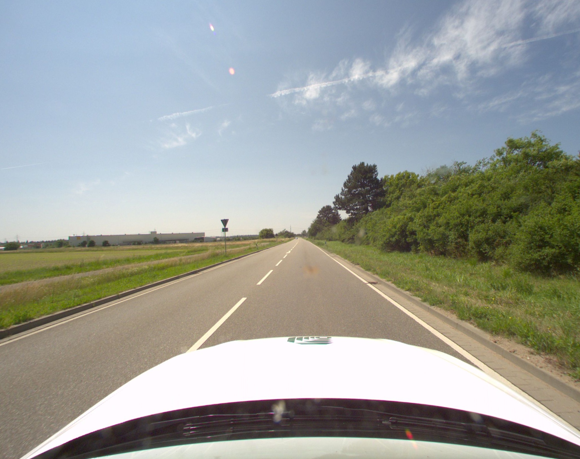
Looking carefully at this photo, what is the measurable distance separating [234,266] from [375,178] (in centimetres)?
3415

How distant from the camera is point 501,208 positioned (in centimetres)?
1146

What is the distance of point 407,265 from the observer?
38.9ft

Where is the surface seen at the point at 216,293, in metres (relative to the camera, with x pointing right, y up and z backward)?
(-2.08, -1.82, -7.91)

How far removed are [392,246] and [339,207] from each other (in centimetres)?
2050

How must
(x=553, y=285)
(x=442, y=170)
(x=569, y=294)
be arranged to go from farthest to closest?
(x=442, y=170) → (x=553, y=285) → (x=569, y=294)

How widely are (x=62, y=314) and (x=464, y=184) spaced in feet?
67.5

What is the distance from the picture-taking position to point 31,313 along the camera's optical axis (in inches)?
242

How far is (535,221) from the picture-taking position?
8.15m

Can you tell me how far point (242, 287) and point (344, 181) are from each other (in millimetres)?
39680

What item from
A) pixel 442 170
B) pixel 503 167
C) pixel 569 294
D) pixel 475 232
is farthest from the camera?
pixel 442 170

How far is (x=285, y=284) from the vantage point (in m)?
8.93

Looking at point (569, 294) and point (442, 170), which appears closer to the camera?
point (569, 294)

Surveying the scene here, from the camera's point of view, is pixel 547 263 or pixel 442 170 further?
pixel 442 170

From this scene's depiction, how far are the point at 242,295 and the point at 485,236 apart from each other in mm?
9778

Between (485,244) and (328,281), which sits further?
(485,244)

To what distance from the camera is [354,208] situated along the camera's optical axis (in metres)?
41.0

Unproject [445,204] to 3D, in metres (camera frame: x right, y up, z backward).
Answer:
(9.11, 1.42, -15.24)

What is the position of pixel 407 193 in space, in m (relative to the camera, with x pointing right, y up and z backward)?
(11.40, 3.42, -25.56)

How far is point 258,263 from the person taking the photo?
17.6 meters

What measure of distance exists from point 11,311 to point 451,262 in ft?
48.6

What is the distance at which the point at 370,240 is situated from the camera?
29.7 meters

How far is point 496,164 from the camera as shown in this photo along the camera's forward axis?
60.4 ft
